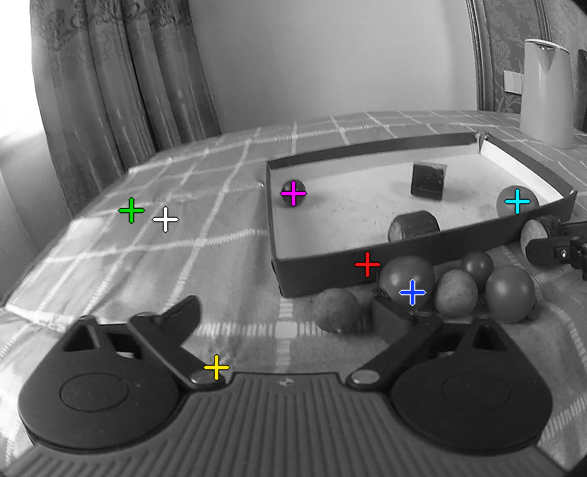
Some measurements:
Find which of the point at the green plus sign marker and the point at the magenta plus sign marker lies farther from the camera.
The point at the green plus sign marker is further away.
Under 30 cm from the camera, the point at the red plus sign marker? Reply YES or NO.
YES
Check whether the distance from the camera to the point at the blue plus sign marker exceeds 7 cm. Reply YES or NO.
YES
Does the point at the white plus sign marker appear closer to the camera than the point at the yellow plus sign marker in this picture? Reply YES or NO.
NO
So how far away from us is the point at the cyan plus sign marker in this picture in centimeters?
17.6 cm from the camera.
